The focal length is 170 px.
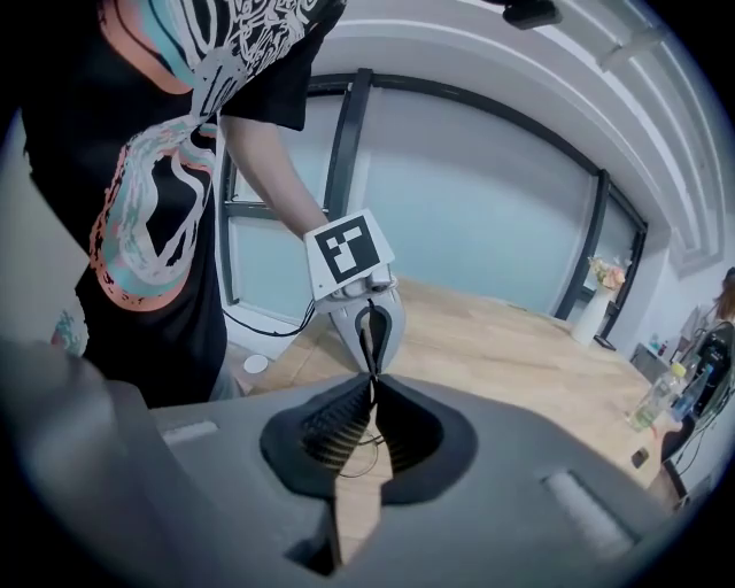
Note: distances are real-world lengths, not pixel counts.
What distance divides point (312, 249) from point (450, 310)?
444mm

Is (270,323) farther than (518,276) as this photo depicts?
Yes

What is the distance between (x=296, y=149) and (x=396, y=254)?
3.059ft

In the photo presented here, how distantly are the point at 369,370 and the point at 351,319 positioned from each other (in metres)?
0.070

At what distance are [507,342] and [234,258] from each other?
170.5cm

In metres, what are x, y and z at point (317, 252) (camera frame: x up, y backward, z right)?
(0.034, -0.154, -0.049)

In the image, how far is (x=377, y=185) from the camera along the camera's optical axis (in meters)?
0.901

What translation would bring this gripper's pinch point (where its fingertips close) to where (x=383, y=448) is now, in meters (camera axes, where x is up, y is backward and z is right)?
(-0.110, -0.035, 0.020)

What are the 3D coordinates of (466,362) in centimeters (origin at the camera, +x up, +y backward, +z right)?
(-13.4, -28.1, 17.6)

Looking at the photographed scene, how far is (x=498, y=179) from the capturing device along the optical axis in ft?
2.505

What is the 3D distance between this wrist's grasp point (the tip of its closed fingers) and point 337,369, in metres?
0.139

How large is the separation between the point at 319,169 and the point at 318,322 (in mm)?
1014

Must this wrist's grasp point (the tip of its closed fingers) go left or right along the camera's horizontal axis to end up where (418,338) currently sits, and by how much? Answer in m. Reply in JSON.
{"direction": "right", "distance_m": 0.102}

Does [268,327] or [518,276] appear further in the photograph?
[268,327]

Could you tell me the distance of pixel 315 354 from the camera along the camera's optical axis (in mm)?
244

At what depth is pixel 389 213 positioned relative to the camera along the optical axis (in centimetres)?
95.0

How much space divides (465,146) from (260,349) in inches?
73.78

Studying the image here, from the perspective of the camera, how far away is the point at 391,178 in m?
0.876

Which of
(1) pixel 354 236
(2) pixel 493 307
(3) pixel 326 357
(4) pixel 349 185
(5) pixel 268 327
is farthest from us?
(5) pixel 268 327

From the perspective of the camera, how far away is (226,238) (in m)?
1.105

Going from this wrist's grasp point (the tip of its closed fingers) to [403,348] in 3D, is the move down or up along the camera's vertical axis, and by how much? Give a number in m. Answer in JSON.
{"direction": "down", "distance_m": 0.051}

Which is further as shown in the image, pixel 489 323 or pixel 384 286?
pixel 489 323

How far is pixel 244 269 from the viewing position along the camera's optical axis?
3.978 ft

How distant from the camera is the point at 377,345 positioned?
227 millimetres

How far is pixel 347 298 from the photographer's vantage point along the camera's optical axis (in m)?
0.195

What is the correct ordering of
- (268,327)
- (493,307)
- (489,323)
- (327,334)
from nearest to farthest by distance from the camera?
(327,334)
(489,323)
(493,307)
(268,327)

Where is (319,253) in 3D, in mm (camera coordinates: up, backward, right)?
(33, -155, -47)
